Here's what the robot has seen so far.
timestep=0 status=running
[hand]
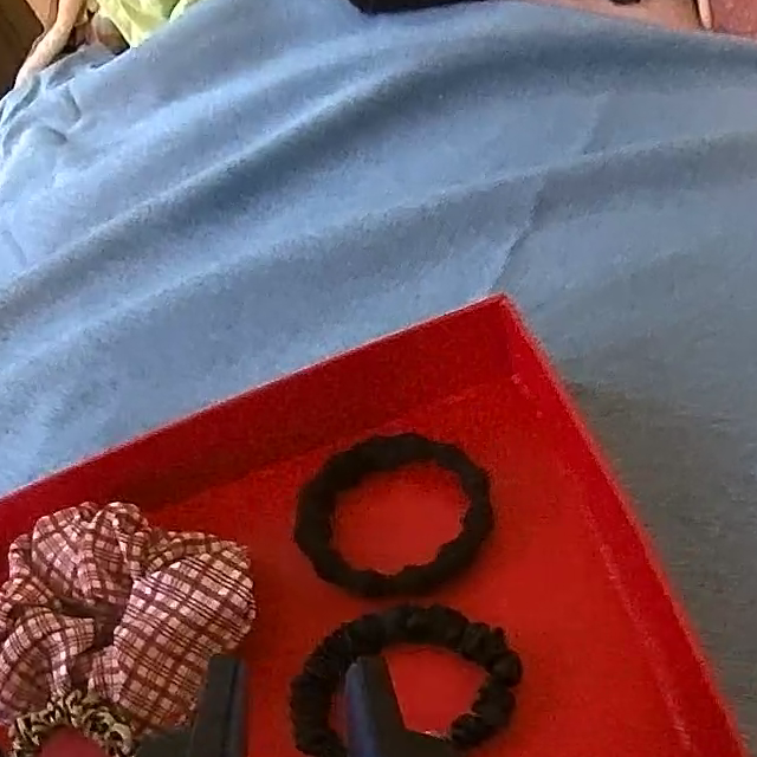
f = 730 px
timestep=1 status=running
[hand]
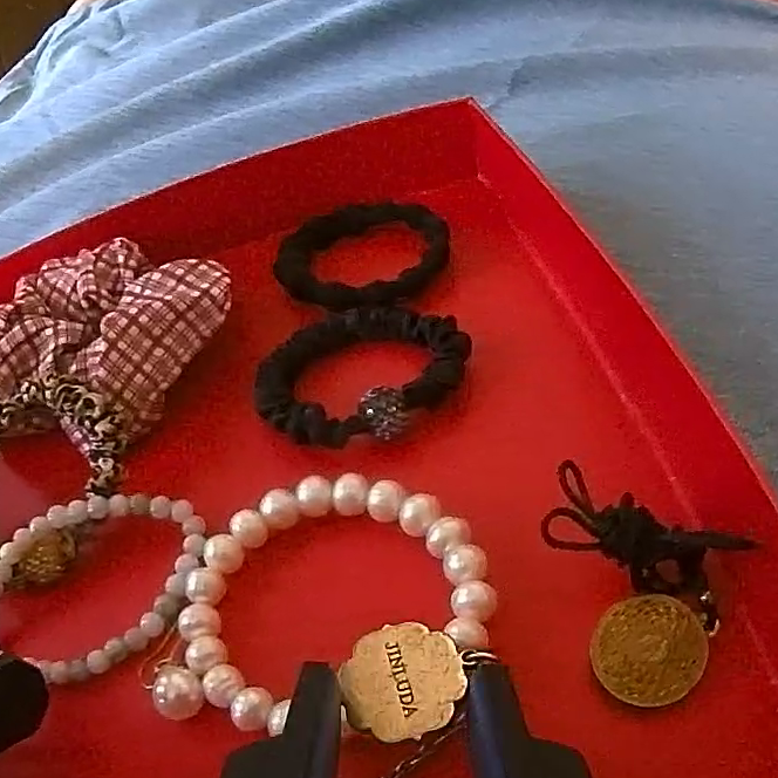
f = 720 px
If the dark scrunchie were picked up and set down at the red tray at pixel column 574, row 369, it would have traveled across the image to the right.
